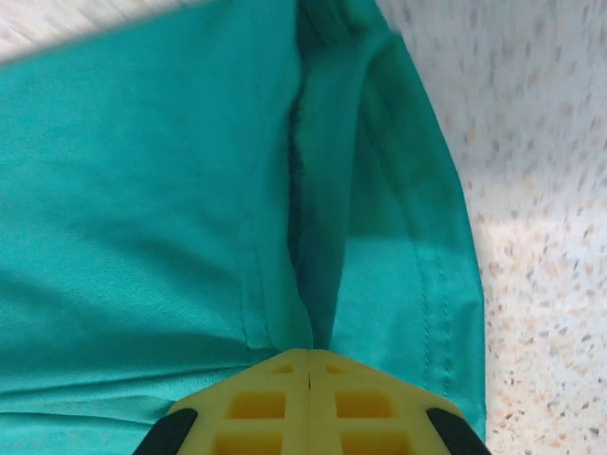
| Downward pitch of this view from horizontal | 73 degrees |
